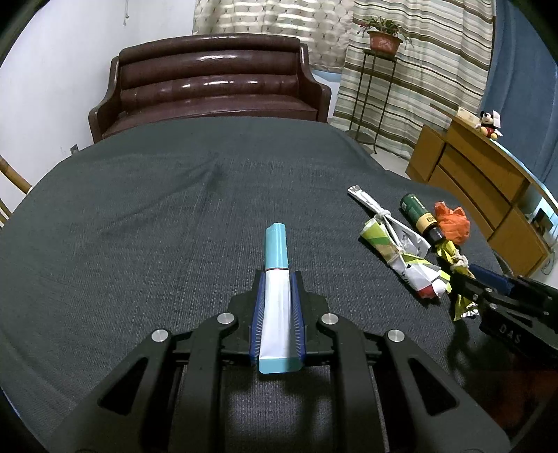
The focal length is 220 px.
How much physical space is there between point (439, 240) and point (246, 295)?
195 mm

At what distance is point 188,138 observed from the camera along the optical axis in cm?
32.7

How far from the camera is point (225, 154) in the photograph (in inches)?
10.35

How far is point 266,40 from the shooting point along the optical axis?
141.4cm

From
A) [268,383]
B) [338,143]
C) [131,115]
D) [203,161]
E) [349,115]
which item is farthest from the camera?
[349,115]

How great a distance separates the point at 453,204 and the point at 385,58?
167.0cm

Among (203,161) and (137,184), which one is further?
(203,161)

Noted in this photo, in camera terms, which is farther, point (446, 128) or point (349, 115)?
point (349, 115)

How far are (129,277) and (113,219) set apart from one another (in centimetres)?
8.0

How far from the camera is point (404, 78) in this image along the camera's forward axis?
4.452 feet

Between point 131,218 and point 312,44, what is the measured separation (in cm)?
226.5

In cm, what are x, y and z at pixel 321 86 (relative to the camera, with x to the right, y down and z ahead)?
(32.0, -107.3, 139.8)

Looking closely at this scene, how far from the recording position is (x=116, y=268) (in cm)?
13.3

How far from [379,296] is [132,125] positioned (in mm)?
1565

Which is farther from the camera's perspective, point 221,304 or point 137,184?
point 137,184

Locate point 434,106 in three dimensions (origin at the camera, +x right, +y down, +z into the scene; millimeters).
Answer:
(1135, -878, 1102)

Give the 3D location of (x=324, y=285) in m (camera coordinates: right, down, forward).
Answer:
(0.032, 0.043, 0.148)

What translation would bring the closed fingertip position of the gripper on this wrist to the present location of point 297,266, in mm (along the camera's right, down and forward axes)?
(13, -4, 27)

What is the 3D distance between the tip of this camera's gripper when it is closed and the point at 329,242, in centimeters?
6.6

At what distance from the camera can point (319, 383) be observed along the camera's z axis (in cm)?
9.7

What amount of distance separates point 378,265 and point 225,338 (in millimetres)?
140

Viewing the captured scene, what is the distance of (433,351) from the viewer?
4.27 inches

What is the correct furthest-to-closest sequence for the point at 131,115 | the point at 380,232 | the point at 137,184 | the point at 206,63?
1. the point at 206,63
2. the point at 131,115
3. the point at 137,184
4. the point at 380,232

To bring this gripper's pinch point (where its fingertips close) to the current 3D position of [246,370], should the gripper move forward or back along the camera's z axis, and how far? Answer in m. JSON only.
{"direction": "back", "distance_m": 0.030}

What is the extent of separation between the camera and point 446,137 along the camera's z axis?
102.1 cm

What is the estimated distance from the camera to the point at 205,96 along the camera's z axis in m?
1.503

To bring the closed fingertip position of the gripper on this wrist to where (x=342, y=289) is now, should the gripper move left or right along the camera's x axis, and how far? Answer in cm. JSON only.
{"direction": "right", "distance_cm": 4.5}
